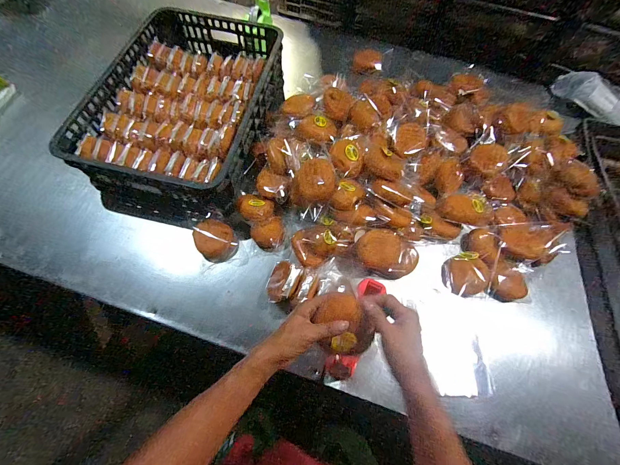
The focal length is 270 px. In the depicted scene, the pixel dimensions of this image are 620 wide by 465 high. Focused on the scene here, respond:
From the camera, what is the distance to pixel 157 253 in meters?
0.706

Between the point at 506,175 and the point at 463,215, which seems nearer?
the point at 463,215

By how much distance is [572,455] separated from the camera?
51.7 centimetres

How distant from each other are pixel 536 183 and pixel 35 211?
1421 millimetres

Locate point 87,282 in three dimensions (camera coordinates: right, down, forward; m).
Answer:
(-0.542, 0.121, 0.663)

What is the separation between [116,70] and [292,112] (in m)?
0.519

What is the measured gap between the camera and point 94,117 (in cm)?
72.4

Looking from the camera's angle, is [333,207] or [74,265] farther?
[74,265]

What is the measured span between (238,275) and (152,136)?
43.2cm

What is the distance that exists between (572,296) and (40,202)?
1465mm

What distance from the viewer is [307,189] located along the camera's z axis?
63.0 centimetres

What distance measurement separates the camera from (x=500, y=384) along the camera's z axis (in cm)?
61.6

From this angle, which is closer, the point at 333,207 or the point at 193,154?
the point at 333,207

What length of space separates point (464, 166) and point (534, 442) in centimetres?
65.6

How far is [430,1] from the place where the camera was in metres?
0.963

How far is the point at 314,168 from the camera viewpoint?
2.049 ft

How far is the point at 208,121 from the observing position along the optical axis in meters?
0.748

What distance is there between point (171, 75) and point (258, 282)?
0.673 m

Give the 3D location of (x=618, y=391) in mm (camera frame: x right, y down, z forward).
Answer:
(724, 374, 639)

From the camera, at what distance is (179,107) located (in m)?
0.767

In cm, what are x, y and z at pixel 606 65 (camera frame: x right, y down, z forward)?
(117.3, -66.2, 107.8)

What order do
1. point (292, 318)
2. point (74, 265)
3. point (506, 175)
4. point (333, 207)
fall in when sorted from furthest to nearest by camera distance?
point (506, 175) → point (74, 265) → point (333, 207) → point (292, 318)

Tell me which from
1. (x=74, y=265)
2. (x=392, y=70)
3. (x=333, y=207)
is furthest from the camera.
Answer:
(x=392, y=70)
